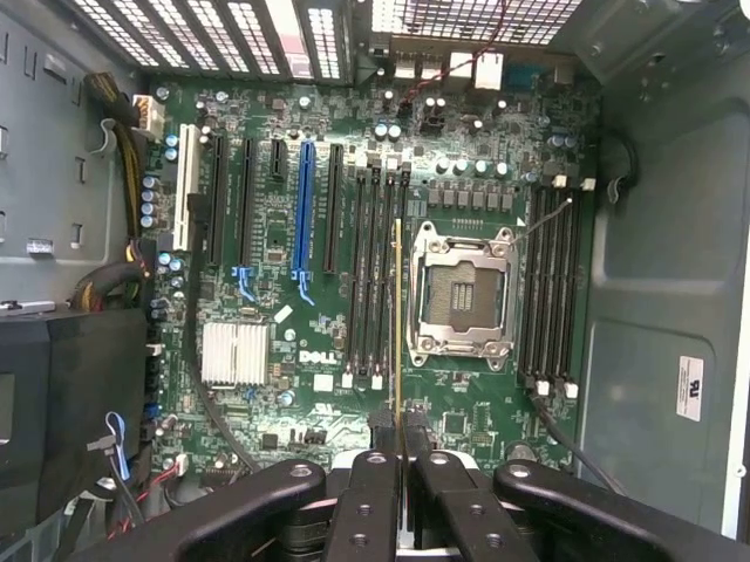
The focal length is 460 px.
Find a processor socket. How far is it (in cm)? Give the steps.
Location: (462, 278)
Edge pixels: (458, 356), (465, 238)
Size in pixels = √((465 − 458)² + (356 − 238)²) = 118 px
Real size ≈ 8.4 cm
Depth = focal length × real size ÷ size in pixels = 460 × 8.4 ÷ 118 = 32.7 cm
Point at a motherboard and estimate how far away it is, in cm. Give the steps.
Location: (329, 182)
Edge pixels: (157, 278), (586, 271)
Size in pixels = √((586 − 157)² + (278 − 271)²) = 429 px
Real size ≈ 30.7 cm
Depth = focal length × real size ÷ size in pixels = 460 × 30.7 ÷ 429 = 32.9 cm
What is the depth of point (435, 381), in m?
0.333
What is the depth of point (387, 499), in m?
0.090
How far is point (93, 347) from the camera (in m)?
0.246
